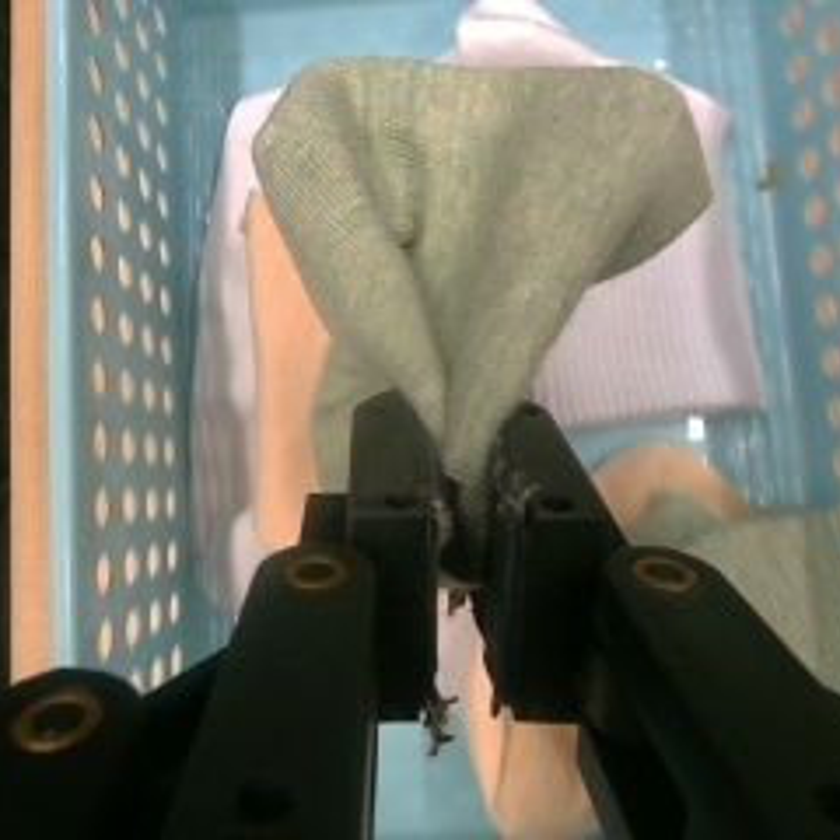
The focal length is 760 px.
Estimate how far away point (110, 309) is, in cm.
18.8
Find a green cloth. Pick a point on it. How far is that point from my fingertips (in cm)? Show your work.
Where the fingertips would meet: pixel (430, 463), depth: about 11.2 cm
Green cloth: pixel (477, 187), depth: about 10.5 cm
Ahead = object depth - fingertip depth = 10.5 - 11.2 = -0.7 cm
Right of the fingertips: about 0.6 cm
Down from the fingertips: about -3.9 cm
Straight-line distance = sqrt(ahead^2 + right^2 + down^2) = sqrt((-0.7)^2 + 0.6^2 + (-3.9)^2) = 4.0 cm
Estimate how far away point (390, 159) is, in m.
0.106
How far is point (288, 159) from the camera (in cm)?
9.7
